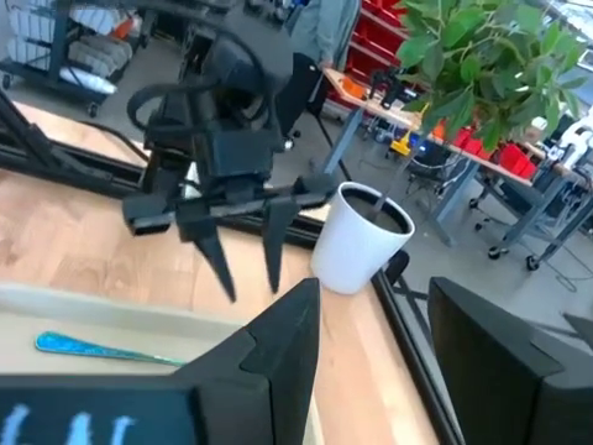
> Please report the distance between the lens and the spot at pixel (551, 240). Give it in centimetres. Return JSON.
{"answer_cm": 341.8}
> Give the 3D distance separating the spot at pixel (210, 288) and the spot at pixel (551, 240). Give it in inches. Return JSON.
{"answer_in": 149.9}
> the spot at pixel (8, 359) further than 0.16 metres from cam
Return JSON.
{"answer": true}
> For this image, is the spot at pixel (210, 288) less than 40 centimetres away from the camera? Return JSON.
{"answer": false}
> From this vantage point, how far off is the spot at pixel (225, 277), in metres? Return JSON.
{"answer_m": 0.353}
